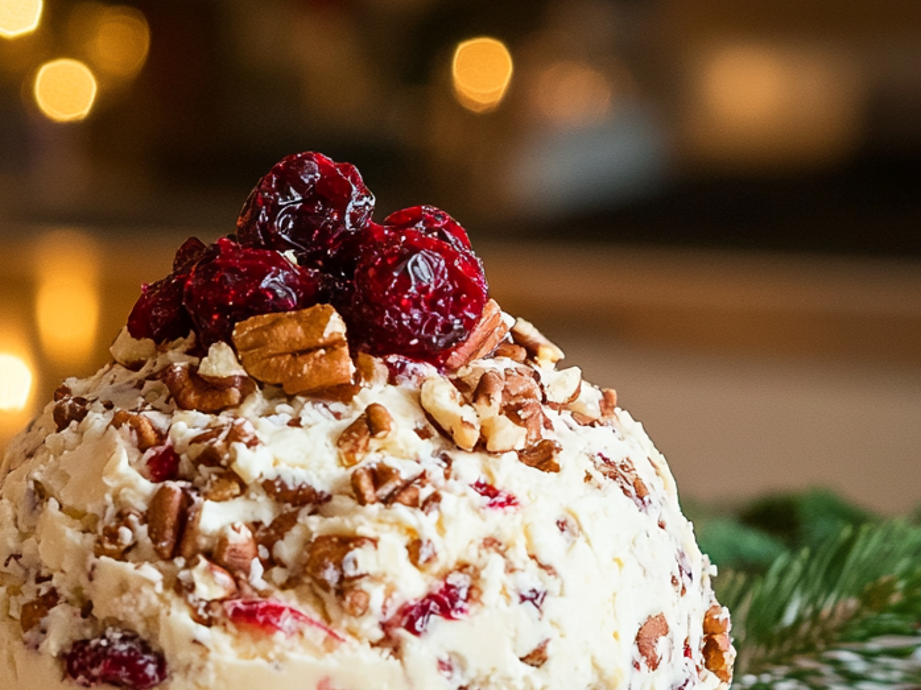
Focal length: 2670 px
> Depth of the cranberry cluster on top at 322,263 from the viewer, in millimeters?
358 mm from the camera.
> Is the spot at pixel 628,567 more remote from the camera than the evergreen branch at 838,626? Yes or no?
No.
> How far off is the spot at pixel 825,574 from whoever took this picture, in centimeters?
It's about 44 cm away.
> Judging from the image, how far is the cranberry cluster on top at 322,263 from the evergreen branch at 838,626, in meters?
Somewhere around 0.12 m.
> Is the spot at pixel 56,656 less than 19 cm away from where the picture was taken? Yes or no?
No.
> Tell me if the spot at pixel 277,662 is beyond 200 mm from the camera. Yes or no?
Yes.
